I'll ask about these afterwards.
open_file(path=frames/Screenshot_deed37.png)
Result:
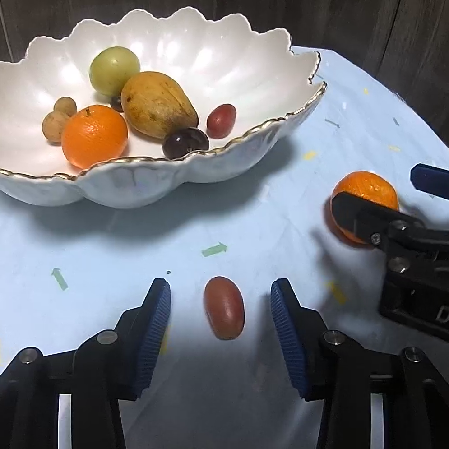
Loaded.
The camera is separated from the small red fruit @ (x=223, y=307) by 120 millimetres.
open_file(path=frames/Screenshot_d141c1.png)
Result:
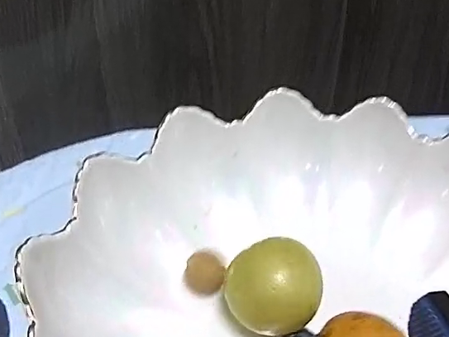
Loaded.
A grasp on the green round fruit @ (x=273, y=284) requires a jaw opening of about 47 millimetres.
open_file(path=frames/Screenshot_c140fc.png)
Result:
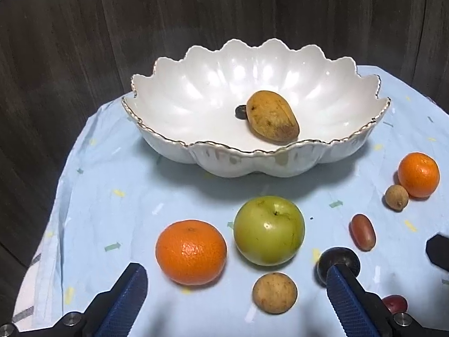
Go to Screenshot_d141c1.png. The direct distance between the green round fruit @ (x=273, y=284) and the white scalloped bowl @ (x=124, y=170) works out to 96 millimetres.
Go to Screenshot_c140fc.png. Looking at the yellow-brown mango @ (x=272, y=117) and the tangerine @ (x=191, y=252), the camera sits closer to the tangerine.
